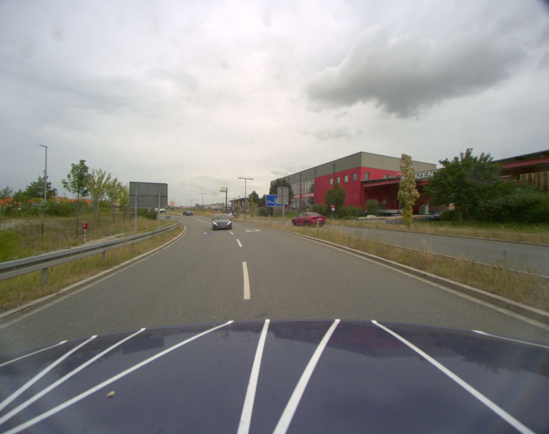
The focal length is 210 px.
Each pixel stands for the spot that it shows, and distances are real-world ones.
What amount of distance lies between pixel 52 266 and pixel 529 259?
13.3m

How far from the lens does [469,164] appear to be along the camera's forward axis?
1757 cm

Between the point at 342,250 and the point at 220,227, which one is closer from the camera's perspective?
the point at 342,250

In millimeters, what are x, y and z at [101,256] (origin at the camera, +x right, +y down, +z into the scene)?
(-5367, 1210, 6244)

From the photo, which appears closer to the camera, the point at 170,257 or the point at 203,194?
the point at 170,257

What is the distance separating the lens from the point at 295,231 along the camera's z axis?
53.0 feet

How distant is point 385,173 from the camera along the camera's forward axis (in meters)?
39.8

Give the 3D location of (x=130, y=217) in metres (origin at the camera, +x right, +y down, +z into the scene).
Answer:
(-16.84, 0.04, 23.61)

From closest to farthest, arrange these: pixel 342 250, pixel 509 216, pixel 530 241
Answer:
1. pixel 342 250
2. pixel 530 241
3. pixel 509 216

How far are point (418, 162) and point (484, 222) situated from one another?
102 ft

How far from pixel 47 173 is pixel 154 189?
1752 centimetres

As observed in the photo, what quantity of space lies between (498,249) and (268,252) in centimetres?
880

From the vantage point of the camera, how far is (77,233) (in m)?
13.4

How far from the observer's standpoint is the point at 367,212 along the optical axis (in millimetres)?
33897

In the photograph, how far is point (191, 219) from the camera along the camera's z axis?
4599 centimetres

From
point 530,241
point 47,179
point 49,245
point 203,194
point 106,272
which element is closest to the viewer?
point 106,272

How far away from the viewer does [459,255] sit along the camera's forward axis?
7694mm

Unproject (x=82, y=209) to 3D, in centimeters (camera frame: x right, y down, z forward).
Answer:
(-2535, -92, 2646)

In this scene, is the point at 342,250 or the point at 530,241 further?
the point at 530,241

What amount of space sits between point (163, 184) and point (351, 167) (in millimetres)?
33650

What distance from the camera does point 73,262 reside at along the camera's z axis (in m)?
5.20

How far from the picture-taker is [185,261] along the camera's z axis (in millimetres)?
7552

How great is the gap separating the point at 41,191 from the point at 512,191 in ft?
168
